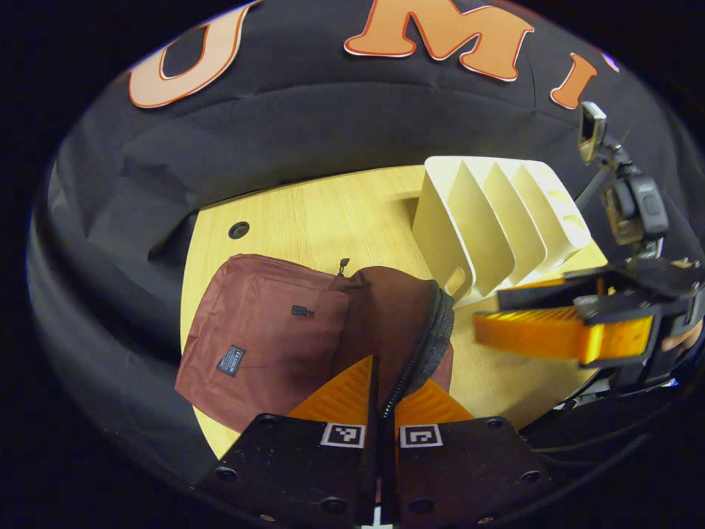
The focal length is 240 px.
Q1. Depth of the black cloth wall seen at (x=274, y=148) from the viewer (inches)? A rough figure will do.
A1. Approximately 17in.

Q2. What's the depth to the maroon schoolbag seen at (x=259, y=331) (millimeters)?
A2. Approximately 327mm.

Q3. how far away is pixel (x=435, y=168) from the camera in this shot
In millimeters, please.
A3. Approximately 368mm.

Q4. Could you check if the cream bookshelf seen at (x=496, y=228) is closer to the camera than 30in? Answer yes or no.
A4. Yes.

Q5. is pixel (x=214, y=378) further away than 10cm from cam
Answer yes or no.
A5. Yes.

